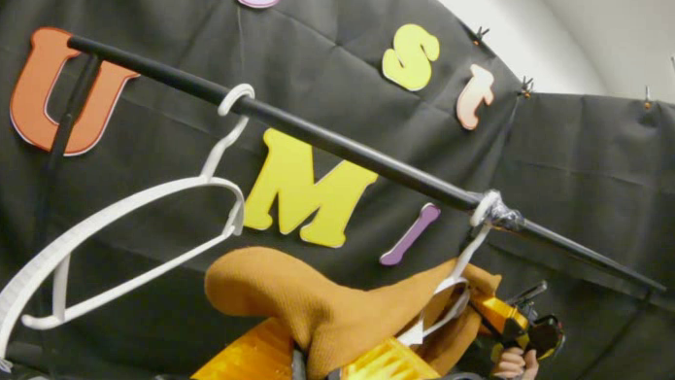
Find the depth of the spot at pixel <406, 21>. Give it in inches.
=> 29.8
In this image, which is closer: the spot at pixel <297, 55> or the spot at pixel <557, 267>?
=> spot at pixel <297, 55>
Which has the lower depth value, the spot at pixel <495, 65> or the spot at pixel <294, 130>?
=> spot at pixel <294, 130>
Is the camera more than 60 in away from the spot at pixel <263, 184>?
=> No
